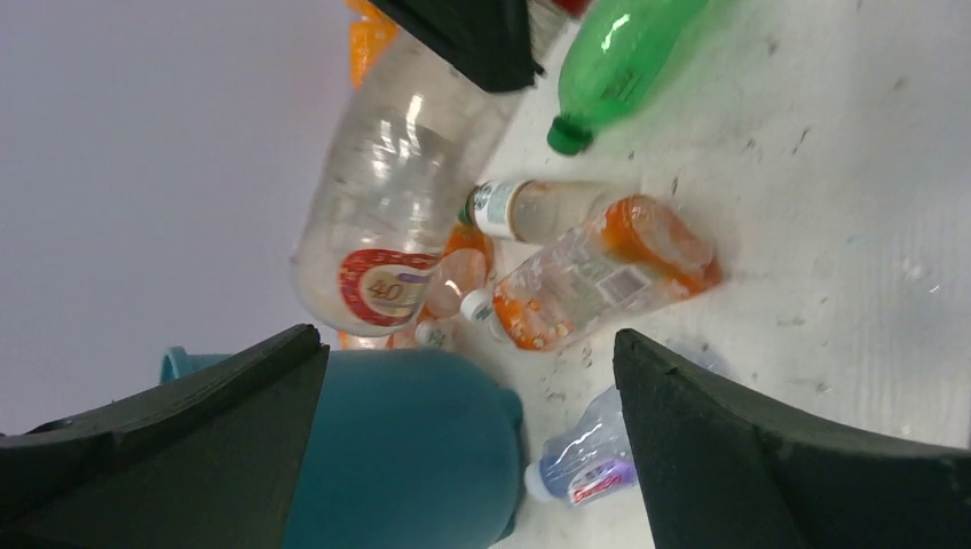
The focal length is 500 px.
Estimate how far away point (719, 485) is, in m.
0.081
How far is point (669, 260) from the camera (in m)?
0.287
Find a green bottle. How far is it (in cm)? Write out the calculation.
Pixel: (625, 40)
Endpoints: (576, 38), (648, 87)
Apparent span = √((648 - 576)² + (87 - 38)²) = 87 px
Actual span ≈ 5.8 cm
Distance = focal length × actual span / apparent span = 500 × 5.8 / 87 = 33.3 cm
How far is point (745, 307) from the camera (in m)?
0.298
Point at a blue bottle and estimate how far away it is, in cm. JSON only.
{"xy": [584, 469], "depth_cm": 36.1}
